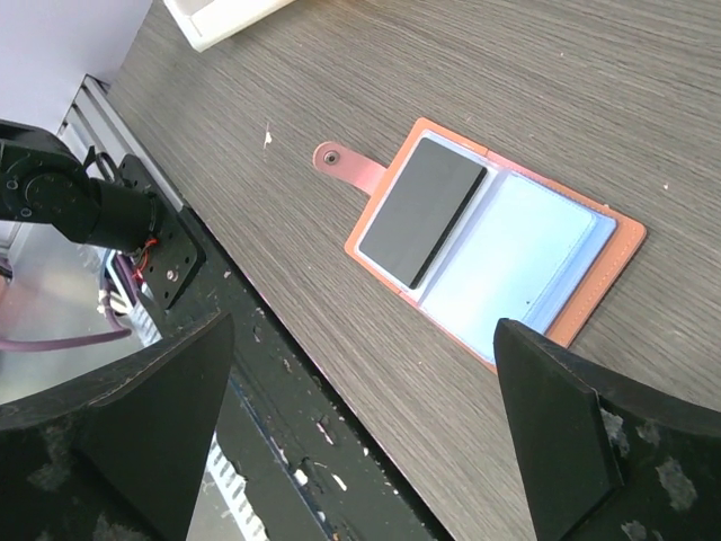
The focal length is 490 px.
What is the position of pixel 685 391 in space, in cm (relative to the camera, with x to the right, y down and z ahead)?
(14.7, 5.5, 21.6)

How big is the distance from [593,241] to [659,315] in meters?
0.046

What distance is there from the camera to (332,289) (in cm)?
34.8

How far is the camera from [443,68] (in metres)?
0.323

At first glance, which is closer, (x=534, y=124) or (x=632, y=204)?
(x=632, y=204)

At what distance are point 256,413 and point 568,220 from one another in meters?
0.261

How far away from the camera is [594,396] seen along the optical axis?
0.084 meters

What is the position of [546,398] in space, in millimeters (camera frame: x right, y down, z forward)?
(41, 28, 105)

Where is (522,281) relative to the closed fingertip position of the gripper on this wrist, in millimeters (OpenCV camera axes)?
(87, -12, 110)

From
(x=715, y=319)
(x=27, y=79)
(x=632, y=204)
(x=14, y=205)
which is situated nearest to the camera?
(x=715, y=319)

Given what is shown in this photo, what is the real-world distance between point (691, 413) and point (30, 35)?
76.3 cm

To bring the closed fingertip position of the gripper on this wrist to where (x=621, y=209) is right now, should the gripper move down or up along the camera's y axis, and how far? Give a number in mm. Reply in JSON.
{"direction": "up", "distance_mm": 49}

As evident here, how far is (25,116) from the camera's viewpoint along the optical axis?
0.649 m

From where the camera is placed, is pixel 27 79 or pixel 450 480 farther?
pixel 27 79

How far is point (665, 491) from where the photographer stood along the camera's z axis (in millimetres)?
63

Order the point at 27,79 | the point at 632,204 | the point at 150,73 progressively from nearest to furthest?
1. the point at 632,204
2. the point at 150,73
3. the point at 27,79

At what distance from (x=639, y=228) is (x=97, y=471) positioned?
242 millimetres

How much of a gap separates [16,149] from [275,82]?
20.7 cm

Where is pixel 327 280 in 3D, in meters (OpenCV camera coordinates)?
(-0.024, 0.007, 0.353)

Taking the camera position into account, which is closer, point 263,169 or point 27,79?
point 263,169

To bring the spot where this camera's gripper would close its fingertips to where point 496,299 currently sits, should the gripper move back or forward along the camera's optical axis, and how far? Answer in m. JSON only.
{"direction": "forward", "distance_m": 0.114}

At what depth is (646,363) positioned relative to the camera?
0.227 m

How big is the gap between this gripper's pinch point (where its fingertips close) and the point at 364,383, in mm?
179

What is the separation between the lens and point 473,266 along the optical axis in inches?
10.83

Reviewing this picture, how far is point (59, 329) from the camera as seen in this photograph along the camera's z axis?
58.7cm

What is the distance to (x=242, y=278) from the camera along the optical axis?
0.414 metres

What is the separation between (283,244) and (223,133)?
0.479ft
